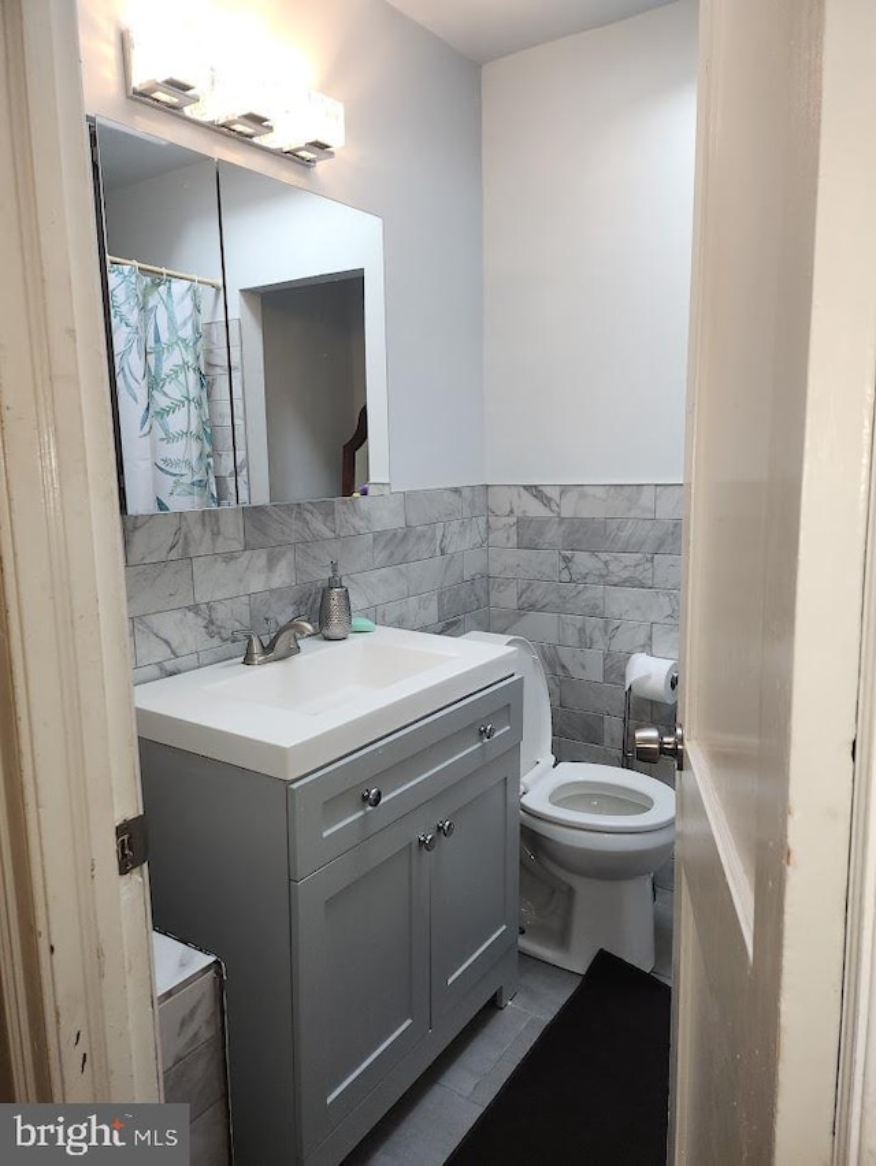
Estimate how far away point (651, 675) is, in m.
2.33
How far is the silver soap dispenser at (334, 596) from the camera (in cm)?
205.7
